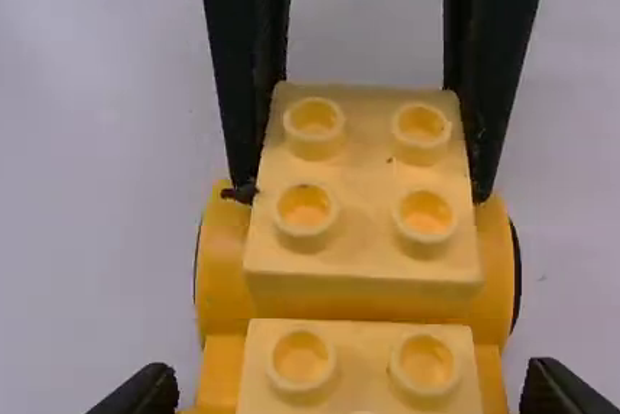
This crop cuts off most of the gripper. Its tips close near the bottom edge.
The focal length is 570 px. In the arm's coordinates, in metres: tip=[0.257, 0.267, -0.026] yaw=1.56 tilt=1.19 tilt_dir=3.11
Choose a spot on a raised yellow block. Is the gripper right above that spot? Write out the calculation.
Raised yellow block: at (359, 180)
Where the gripper would land: (357, 394)
Gap right in the picture ≈ -0.001 m
Gap up in the picture ≈ 0.019 m
Picture right, in the arm's axes = (cos(yaw), sin(yaw)) = (cos(1.56), sin(1.56)) = (0.011, 1.000)
Picture up, in the arm's axes = (-sin(yaw), cos(yaw)) = (-1.000, 0.011)
Move = gap right · picture right + gap up · picture up = -0.001 · (0.011, 1.000) + 0.019 · (-1.000, 0.011) = (-0.019, -0.001) m
New position = tip + move = (0.257, 0.267) + (-0.019, -0.001) = (0.238, 0.266) m
Distance to move = √((-0.019)² + (-0.001)²) = 0.019 m
Lined up (within 0.02 m)? 0.019 < 0.02, so yes
